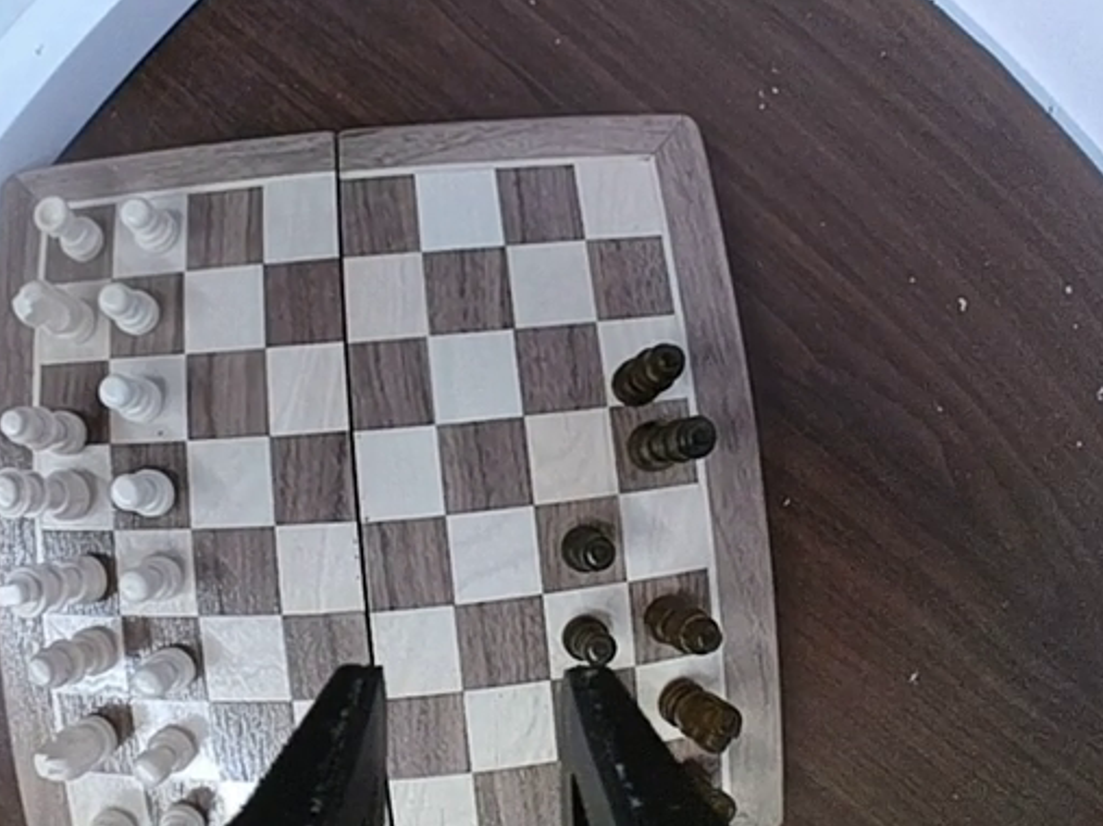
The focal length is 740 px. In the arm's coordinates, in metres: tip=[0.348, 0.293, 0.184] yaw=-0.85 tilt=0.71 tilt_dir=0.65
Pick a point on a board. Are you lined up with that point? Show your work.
Board: at (403, 311)
Where the gripper would land if it went straight down: (447, 601)
Error right in the image ~ -0.013 m
Error up in the image ~ 0.098 m
Image right, in the arm's axes = (cos(yaw), sin(yaw)) = (cos(-0.85), sin(-0.85)) = (0.660, -0.751)
Image up, in the arm's axes = (-sin(yaw), cos(yaw)) = (0.751, 0.660)
Move = error right * image right + error up * image up = -0.013 * (0.660, -0.751) + 0.098 * (0.751, 0.660) = (0.065, 0.074) m
Goal = tip + move = (0.348, 0.293) + (0.065, 0.074) = (0.413, 0.367) m
Distance to move = sqrt(0.065**2 + 0.074**2) = 0.098 m
Lined up (within 0.02 m)? 0.098 >= 0.02, so no
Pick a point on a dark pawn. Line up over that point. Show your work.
Dark pawn: at (647, 377)
Where the gripper would land if it went straight down: (447, 601)
Error right in the image ~ 0.061 m
Error up in the image ~ 0.068 m
Image right, in the arm's axes = (cos(yaw), sin(yaw)) = (cos(-0.85), sin(-0.85)) = (0.660, -0.751)
Image up, in the arm's axes = (-sin(yaw), cos(yaw)) = (0.751, 0.660)
Move = error right * image right + error up * image up = 0.061 * (0.660, -0.751) + 0.068 * (0.751, 0.660) = (0.091, -0.001) m
Goal = tip + move = (0.348, 0.293) + (0.091, -0.001) = (0.439, 0.292) m
Distance to move = sqrt(0.091**2 + (-0.001)**2) = 0.091 m
Lined up to begin with (within 0.02 m)? 0.091 >= 0.02, so no
